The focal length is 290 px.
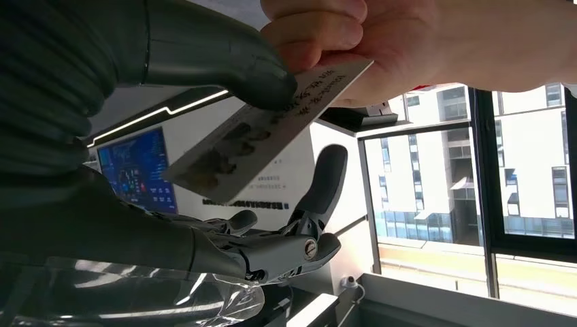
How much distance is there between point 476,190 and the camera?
3125mm

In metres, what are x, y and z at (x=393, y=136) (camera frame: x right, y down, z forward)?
(1.304, -0.376, 3.605)

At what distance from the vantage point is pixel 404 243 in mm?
3689

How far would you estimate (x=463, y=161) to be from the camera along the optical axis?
3.170 m

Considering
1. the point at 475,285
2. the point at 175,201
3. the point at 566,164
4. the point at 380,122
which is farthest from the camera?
the point at 175,201

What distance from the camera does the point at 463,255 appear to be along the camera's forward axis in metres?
3.285

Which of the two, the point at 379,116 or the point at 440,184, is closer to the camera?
the point at 379,116

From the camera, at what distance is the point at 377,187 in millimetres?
3811

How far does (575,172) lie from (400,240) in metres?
1.828

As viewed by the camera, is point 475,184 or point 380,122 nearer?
point 380,122

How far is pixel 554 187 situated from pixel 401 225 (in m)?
1.543

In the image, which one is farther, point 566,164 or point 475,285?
point 475,285

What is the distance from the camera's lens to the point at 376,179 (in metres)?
3.806

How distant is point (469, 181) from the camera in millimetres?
3157

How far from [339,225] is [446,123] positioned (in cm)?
162.1

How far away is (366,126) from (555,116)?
8.884ft

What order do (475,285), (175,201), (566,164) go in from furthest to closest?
(175,201), (475,285), (566,164)

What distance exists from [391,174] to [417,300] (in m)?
1.498

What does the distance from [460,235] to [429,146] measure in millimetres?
1062

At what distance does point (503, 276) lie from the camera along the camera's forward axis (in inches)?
121.61

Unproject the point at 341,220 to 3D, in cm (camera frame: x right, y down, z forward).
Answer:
(62.8, 61.9, 340.4)

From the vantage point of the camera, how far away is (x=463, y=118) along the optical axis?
3.100m

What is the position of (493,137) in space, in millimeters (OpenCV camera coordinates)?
(2056, -291, 2898)
